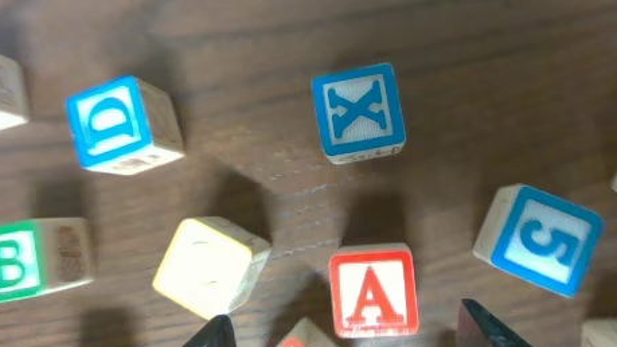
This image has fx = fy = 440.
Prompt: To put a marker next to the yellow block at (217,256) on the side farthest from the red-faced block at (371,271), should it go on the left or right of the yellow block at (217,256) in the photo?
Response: left

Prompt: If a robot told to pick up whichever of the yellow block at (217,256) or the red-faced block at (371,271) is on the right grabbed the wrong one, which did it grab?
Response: the yellow block

